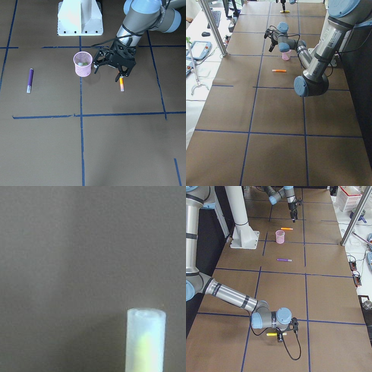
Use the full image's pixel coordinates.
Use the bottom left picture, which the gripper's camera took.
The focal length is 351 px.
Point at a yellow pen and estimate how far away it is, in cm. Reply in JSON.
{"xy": [145, 367], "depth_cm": 14.0}
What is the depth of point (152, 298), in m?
0.15
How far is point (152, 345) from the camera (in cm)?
14.2
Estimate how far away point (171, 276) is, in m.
0.15
